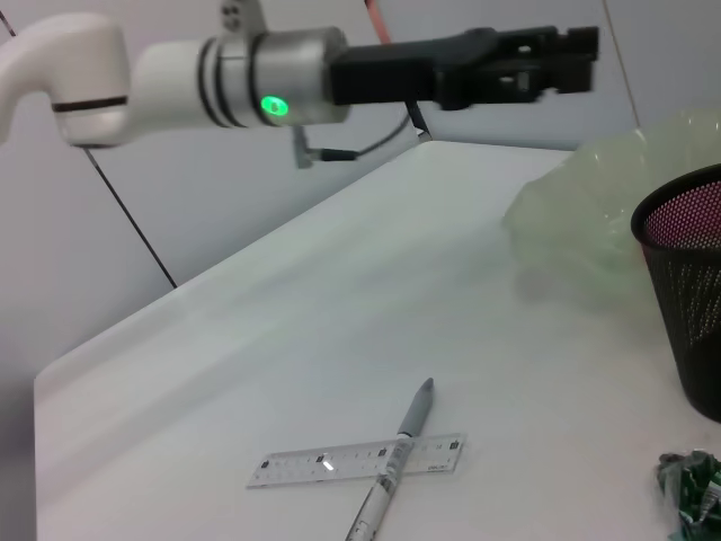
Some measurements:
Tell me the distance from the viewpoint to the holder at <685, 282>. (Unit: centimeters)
Roughly 30.3 centimetres
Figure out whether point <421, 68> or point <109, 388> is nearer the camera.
Point <421, 68>
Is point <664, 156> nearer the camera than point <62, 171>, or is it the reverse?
Point <664, 156>
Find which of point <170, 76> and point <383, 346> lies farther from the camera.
Point <383, 346>
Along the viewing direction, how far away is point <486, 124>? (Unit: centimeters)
Roughly 84.6 centimetres
